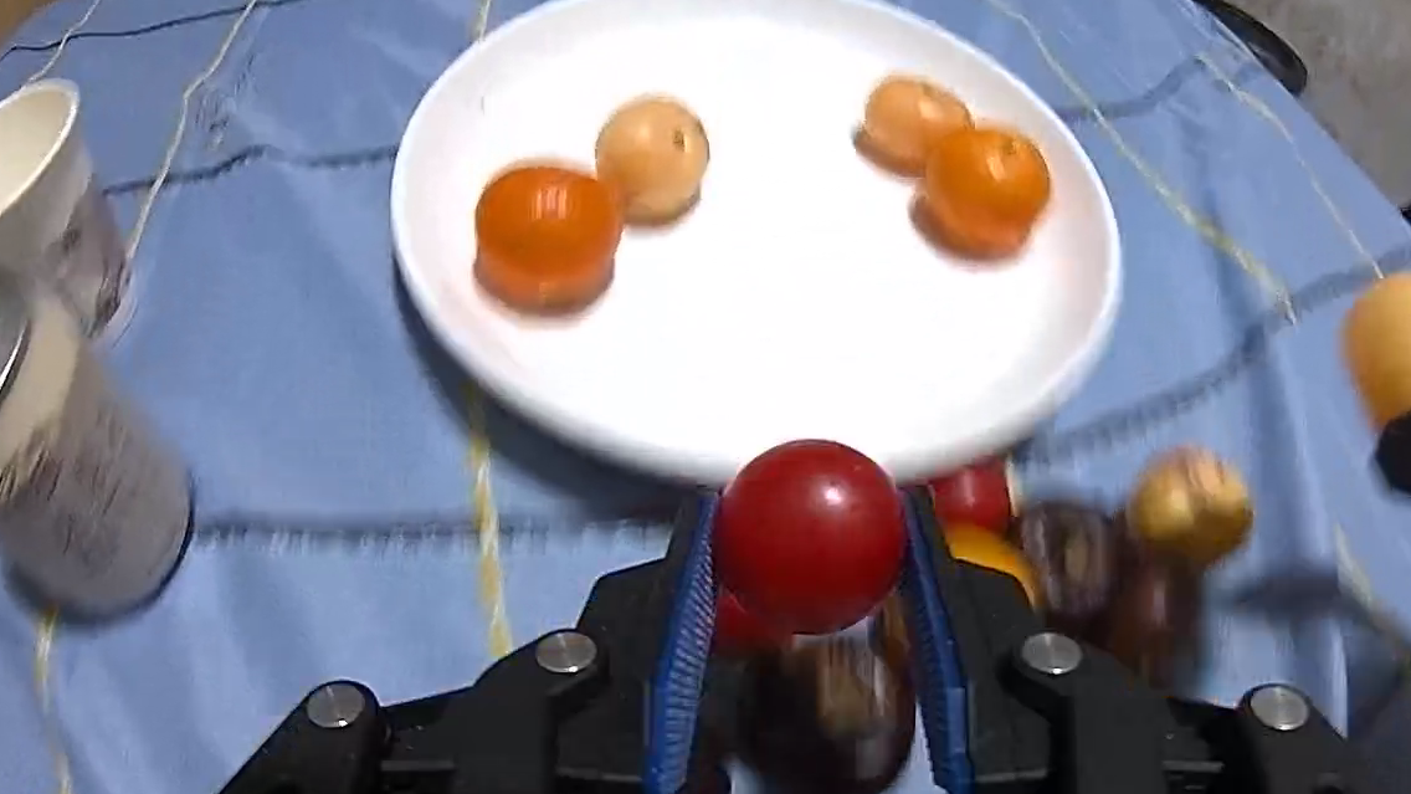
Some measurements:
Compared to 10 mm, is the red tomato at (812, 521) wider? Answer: Yes.
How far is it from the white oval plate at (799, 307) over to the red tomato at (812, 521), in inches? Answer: Around 6.1 in.
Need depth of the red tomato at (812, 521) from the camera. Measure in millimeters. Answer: Around 101 mm.
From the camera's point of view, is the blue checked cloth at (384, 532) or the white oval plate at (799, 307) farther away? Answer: The white oval plate.
